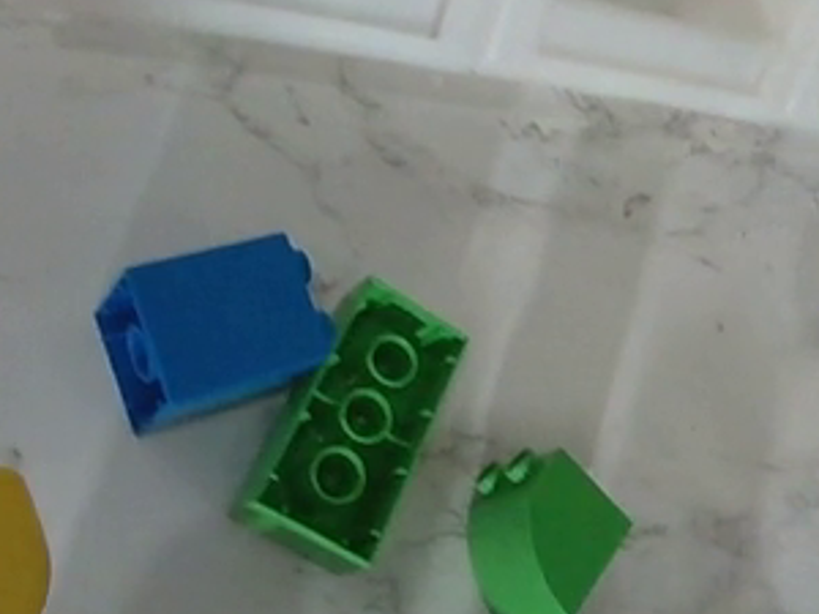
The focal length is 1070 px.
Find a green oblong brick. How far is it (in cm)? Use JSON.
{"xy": [353, 421], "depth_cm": 26.2}
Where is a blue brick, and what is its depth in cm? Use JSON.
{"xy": [211, 328], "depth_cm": 23.2}
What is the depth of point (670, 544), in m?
0.315
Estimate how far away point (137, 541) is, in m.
0.236
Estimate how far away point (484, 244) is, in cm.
32.0
